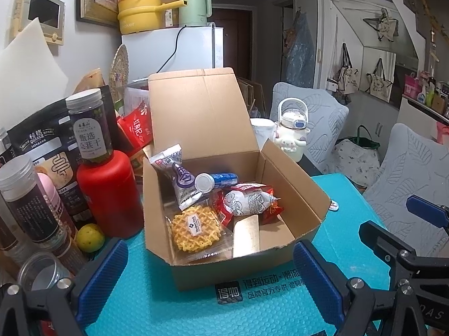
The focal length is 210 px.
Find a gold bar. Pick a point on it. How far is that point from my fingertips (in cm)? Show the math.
Where the fingertips would meet: at (207, 234), depth ≈ 13.1 cm
Gold bar: at (245, 235), depth ≈ 33.4 cm
Ahead = object depth − fingertip depth = 33.4 − 13.1 = 20.3 cm
Right of the fingertips ≈ 6.3 cm
Down from the fingertips ≈ 5.7 cm
Straight-line distance = √(ahead² + right² + down²) = √(20.3² + 6.3² + 5.7²) = 22.0 cm
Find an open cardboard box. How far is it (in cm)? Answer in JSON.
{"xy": [290, 188], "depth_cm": 36.3}
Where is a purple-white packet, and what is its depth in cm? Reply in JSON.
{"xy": [175, 171], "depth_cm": 37.7}
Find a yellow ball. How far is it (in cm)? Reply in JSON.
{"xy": [91, 238], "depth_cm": 32.4}
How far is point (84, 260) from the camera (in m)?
0.294
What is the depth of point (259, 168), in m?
0.479
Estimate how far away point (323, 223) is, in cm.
38.9
